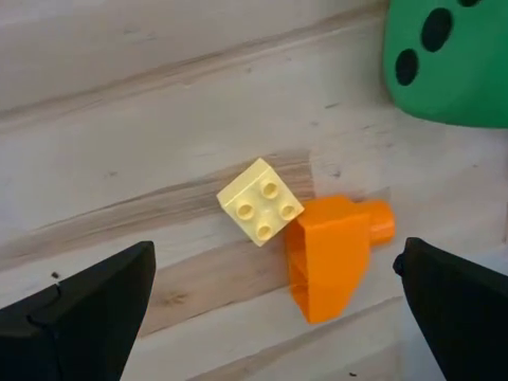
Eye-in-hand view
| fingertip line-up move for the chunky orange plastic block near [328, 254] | 3.3 cm right; 3.5 cm down |
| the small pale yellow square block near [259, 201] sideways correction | 0.3 cm left |
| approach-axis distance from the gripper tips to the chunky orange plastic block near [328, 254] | 6.0 cm |
